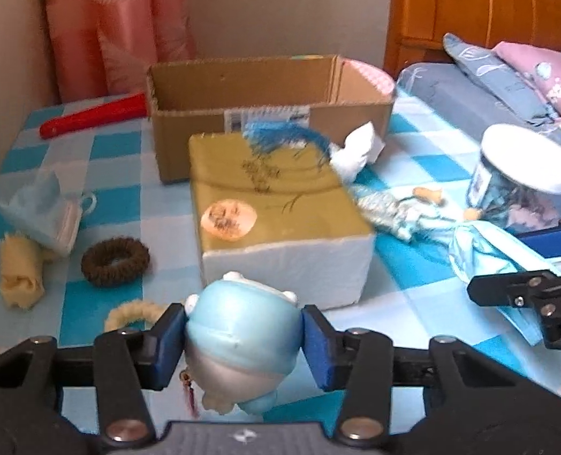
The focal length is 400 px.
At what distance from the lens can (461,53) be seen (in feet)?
3.438

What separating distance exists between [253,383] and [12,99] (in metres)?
0.471

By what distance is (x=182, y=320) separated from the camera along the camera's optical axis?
0.428 ft

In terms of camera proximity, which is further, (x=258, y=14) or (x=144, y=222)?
(x=258, y=14)

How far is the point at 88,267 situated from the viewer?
241 millimetres

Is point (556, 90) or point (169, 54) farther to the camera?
point (556, 90)

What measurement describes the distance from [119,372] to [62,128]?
1.398 ft

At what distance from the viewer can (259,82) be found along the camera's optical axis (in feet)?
1.437

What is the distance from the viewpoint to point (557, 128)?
2.713ft

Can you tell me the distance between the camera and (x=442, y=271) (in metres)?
0.276

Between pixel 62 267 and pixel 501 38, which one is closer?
pixel 62 267

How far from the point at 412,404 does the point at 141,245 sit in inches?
7.85

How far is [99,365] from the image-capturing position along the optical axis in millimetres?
79

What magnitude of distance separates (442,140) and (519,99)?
0.652 m

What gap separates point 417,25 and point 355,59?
27.8cm

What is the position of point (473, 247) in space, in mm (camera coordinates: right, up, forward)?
(110, -12, 209)

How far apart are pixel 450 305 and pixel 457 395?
0.664ft

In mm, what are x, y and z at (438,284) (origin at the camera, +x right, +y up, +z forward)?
(113, -40, 267)

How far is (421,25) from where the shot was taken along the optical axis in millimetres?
1051

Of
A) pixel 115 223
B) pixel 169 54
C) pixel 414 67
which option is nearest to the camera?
pixel 115 223

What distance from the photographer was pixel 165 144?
31.5 cm

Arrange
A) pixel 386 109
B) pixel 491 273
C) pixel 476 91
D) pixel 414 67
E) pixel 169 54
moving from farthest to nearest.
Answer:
1. pixel 414 67
2. pixel 476 91
3. pixel 169 54
4. pixel 386 109
5. pixel 491 273

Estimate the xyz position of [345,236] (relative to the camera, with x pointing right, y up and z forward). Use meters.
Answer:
(0.034, -0.005, 0.210)
